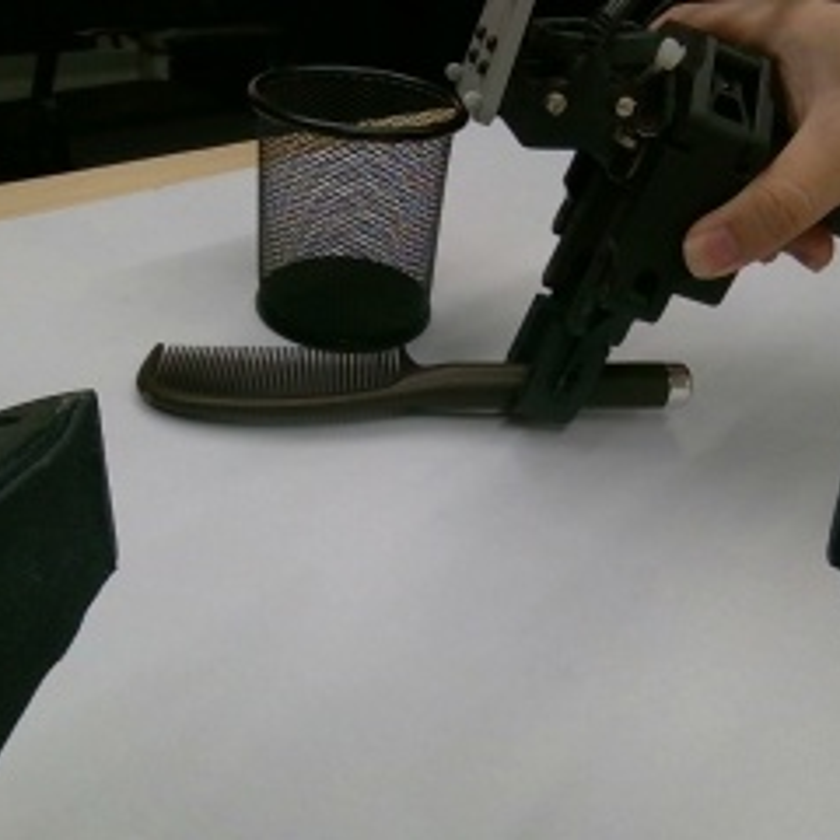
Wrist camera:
<question>Width across the cup at pixel 316,145, please. [metres] Return JSON.</question>
<answer>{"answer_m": 0.074}</answer>
<question>The cup at pixel 316,145 — real length in metres? Return JSON.</question>
<answer>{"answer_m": 0.127}</answer>
